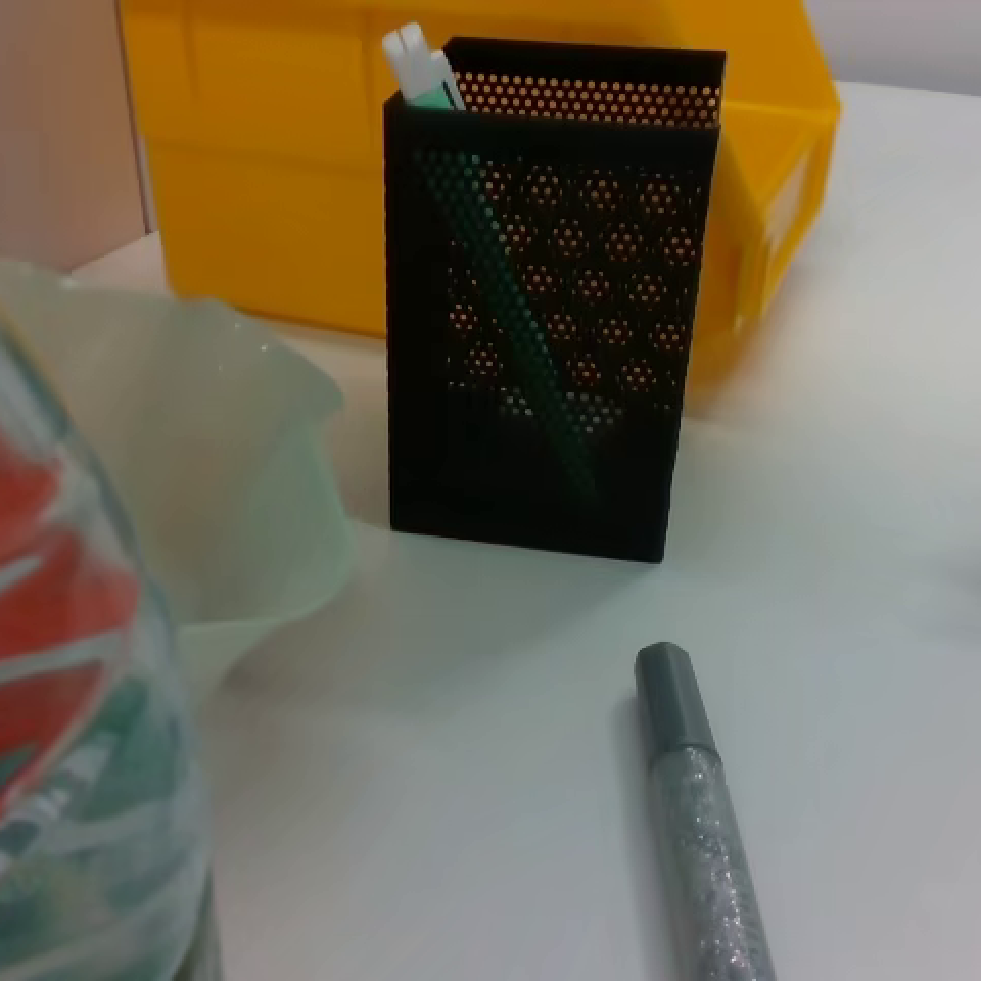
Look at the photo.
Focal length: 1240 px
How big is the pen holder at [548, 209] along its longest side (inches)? 5.1 in or so.
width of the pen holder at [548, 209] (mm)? Something like 70 mm.
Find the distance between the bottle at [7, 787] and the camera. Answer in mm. It's about 92 mm away.
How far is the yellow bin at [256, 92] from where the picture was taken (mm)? The camera is 389 mm from the yellow bin at [256, 92].
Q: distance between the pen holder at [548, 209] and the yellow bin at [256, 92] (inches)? 6.1 in
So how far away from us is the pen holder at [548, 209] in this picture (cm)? Maybe 27.3 cm.
